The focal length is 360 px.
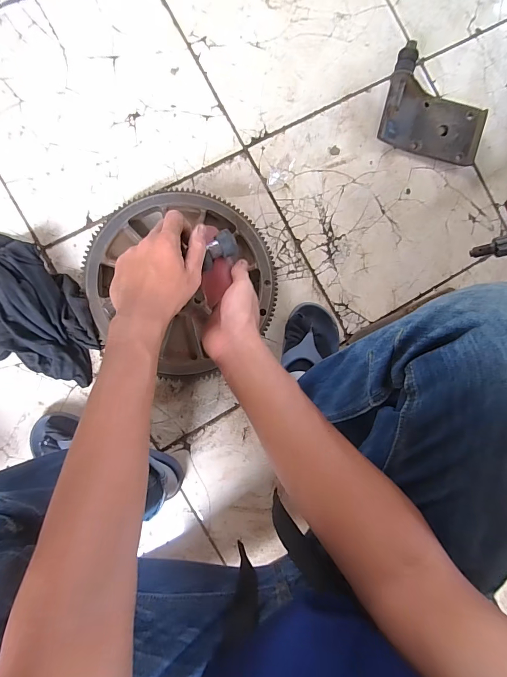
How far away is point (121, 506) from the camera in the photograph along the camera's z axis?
248 mm

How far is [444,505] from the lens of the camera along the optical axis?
0.277 m

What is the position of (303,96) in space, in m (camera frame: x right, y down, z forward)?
(0.094, -0.450, 0.664)

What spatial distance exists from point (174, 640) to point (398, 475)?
0.225m

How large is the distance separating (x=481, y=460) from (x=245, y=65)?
0.731 metres

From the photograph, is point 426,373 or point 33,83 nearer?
point 426,373

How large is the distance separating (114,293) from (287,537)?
1.084 ft

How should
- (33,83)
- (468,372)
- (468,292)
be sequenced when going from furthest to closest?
1. (33,83)
2. (468,292)
3. (468,372)

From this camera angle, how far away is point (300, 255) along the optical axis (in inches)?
26.42

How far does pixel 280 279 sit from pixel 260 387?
1.218 feet

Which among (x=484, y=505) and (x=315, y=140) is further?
(x=315, y=140)

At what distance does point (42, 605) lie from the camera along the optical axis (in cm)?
19.8

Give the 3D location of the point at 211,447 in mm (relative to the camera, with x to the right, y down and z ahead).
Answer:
(-76, 196, 644)

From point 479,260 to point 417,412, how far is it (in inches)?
23.26

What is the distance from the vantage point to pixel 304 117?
0.671 meters

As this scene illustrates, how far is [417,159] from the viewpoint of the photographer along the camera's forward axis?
0.696 meters

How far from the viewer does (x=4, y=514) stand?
0.882ft

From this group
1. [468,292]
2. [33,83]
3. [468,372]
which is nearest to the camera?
[468,372]

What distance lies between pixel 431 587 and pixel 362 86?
2.585ft

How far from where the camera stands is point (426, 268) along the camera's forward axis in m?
0.697

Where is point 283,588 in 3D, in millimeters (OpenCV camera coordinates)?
(29, 247, 353)

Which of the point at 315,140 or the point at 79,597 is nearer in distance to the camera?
the point at 79,597

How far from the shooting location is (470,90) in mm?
706
